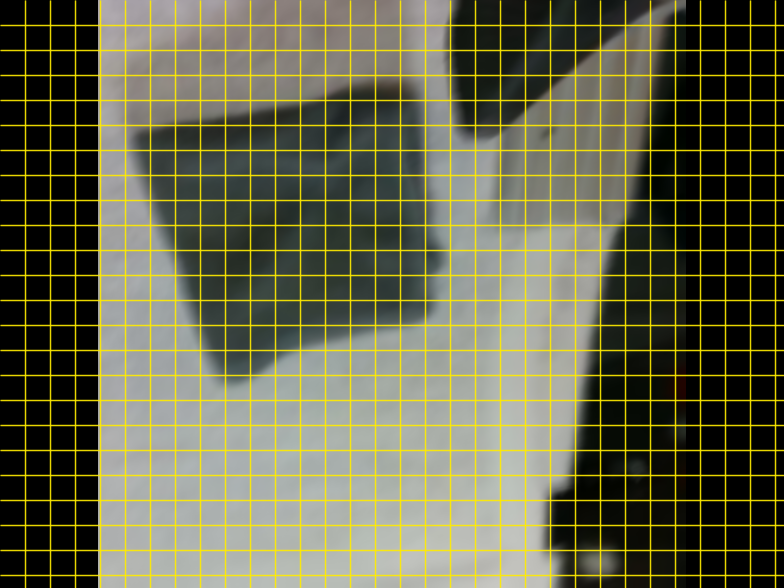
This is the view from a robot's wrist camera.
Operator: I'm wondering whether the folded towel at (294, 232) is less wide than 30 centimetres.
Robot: Yes.
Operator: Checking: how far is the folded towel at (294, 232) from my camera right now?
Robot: 41.0 centimetres.
